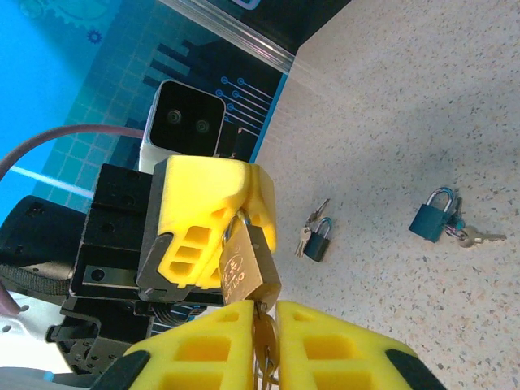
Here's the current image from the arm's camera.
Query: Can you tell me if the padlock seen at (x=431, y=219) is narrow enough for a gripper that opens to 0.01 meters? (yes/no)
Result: No.
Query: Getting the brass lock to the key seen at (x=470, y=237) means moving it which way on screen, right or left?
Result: Right.
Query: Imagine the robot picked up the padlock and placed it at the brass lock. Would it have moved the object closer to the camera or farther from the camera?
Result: Closer.
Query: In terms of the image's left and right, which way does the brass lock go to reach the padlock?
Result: Right.
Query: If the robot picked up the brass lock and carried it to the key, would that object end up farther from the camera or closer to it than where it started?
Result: Farther.
